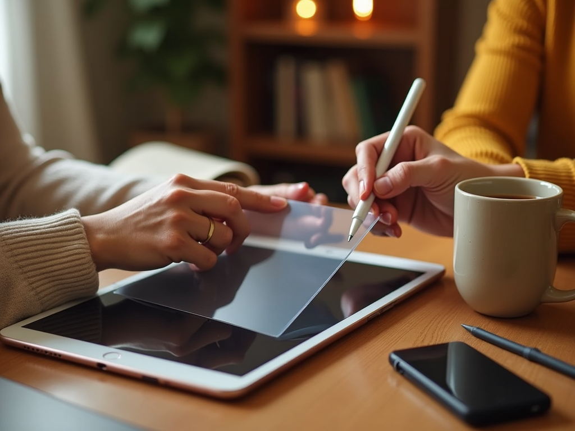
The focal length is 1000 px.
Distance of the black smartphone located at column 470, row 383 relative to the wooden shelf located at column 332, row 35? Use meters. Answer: 1.24 meters
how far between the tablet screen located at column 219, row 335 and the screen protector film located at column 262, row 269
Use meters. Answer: 0.11 meters
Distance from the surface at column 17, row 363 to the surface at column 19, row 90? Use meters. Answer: 1.29 meters
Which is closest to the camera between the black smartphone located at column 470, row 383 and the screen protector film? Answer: the black smartphone
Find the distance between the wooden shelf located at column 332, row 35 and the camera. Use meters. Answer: 1.79 meters
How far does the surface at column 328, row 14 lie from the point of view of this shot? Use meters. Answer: 2.02 meters
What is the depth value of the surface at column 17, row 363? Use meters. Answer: 0.67 meters
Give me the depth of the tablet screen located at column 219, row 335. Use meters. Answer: 0.68 meters
